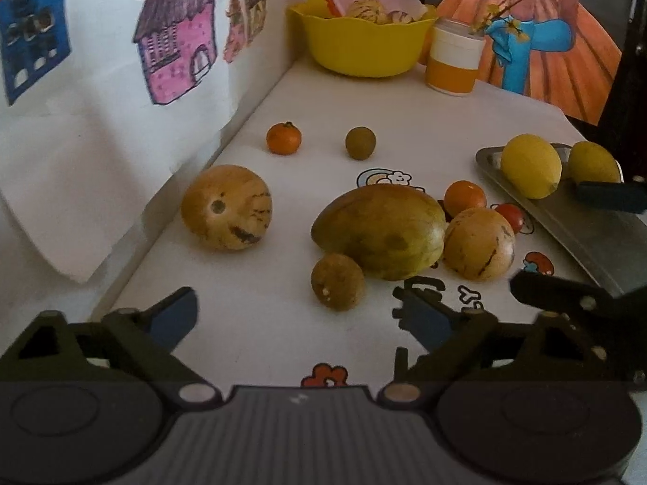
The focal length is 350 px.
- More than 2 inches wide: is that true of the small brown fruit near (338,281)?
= no
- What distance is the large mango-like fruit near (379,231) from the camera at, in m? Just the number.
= 0.17
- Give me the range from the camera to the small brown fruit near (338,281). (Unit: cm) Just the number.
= 17
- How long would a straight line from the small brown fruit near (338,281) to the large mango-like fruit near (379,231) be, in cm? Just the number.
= 3
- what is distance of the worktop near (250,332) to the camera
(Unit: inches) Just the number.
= 6
